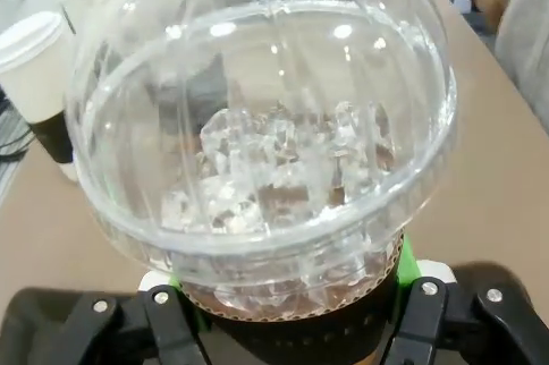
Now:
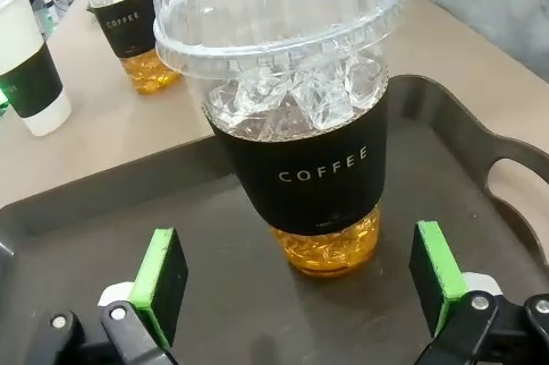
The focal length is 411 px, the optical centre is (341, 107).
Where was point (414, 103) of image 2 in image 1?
hidden
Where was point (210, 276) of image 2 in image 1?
out of view
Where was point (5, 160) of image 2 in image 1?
[34, 199]
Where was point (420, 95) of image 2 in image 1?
hidden
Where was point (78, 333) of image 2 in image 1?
on the gripper
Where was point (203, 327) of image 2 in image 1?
out of view
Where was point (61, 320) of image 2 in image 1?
on the gripper
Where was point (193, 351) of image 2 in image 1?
out of view
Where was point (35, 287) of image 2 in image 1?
out of view
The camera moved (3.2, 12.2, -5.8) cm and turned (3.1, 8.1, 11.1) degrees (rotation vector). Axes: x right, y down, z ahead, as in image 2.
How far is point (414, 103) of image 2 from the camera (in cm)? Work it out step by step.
Match in image 1: hidden, so can't triangulate
Estimated depth ≈ 30.3 cm
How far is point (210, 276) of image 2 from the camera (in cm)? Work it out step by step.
Match in image 1: out of view, so can't triangulate
Estimated depth ≈ 22.1 cm
